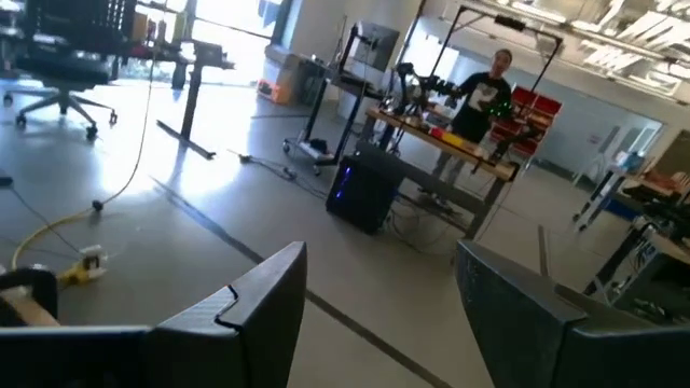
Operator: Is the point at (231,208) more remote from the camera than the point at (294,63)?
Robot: No.
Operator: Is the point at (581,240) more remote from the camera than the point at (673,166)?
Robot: Yes.
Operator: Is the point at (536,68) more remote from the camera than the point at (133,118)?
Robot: Yes.
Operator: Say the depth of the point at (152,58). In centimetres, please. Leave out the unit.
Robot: 216
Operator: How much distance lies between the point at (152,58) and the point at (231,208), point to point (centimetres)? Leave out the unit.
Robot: 107
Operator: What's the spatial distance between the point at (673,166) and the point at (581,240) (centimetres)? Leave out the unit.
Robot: 127
